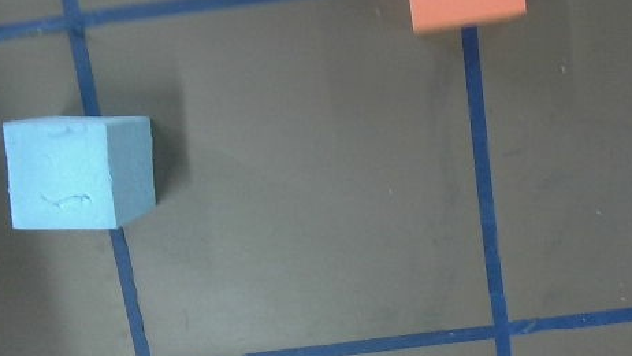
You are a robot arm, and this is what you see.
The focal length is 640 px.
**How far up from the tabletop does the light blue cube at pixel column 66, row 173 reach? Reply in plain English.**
It's 6.0 centimetres tall.

